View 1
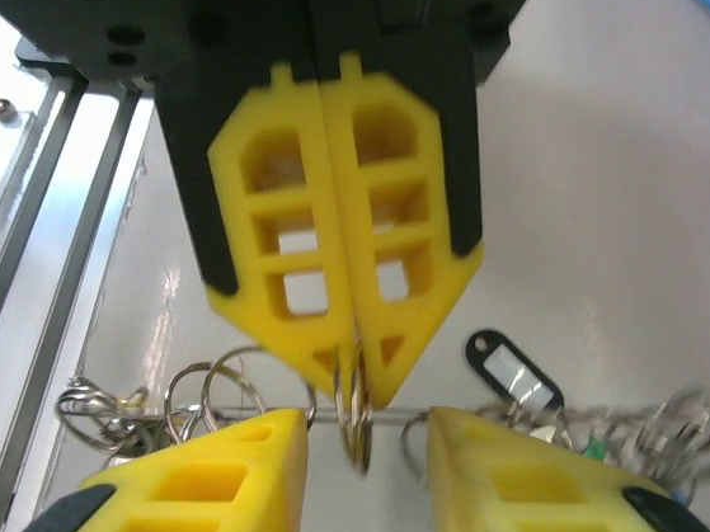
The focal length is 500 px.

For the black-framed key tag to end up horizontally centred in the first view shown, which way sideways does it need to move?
Left.
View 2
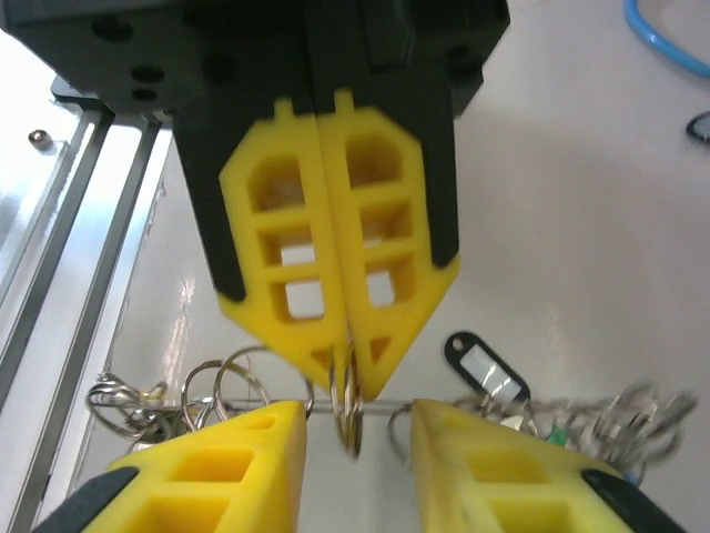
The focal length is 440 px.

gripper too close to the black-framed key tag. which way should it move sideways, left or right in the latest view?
Left.
